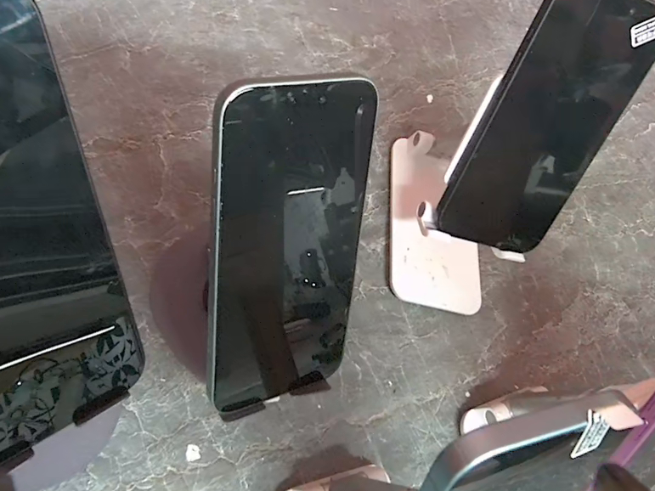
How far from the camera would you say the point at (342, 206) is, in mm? 250
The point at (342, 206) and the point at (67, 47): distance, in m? 0.20
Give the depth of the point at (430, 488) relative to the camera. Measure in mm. 165
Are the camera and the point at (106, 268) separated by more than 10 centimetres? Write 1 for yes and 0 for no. 1
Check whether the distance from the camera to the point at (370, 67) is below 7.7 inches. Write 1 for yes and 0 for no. 0
